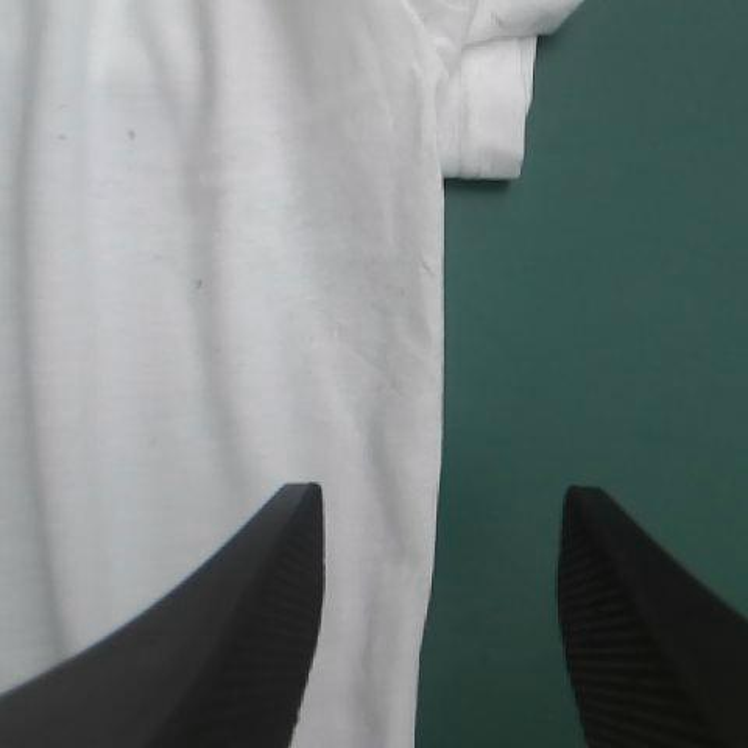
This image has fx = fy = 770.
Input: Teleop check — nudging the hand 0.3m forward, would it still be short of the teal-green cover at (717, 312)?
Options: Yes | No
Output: No
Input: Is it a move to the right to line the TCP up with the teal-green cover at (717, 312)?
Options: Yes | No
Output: Yes
